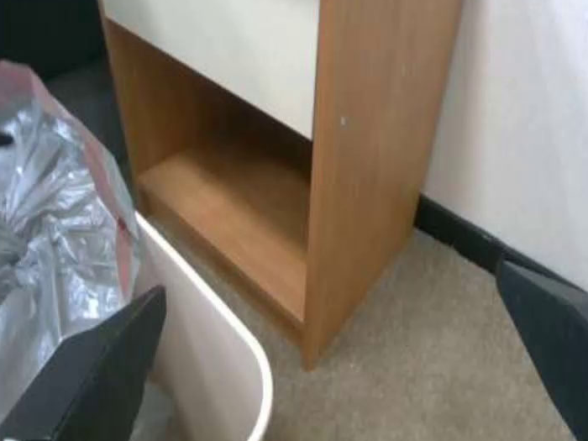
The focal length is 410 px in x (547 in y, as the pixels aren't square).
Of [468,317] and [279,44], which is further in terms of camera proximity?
[468,317]

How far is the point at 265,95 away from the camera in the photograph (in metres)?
0.431

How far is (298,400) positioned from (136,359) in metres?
0.486

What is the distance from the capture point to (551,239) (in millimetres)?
630

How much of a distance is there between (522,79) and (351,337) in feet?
1.222

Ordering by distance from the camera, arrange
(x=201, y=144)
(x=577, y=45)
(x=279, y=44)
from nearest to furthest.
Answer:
(x=279, y=44), (x=577, y=45), (x=201, y=144)

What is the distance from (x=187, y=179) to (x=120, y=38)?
0.654ft

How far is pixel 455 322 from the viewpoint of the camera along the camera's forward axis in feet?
2.146

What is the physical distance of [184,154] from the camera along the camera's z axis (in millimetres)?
768

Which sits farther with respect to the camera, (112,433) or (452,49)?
(452,49)

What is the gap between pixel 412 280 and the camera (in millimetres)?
705

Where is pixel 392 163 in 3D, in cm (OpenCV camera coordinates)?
(13.8, -5.9, 57.4)

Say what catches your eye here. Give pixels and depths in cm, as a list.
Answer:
- table (366, 111): 45.7 cm

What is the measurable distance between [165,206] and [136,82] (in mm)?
154

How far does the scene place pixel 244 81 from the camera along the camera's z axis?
0.445 meters

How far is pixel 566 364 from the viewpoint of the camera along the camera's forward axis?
9.1 centimetres

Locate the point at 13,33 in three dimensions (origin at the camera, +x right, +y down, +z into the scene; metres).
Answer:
(-0.394, -0.197, 0.587)

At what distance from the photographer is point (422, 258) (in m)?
0.734
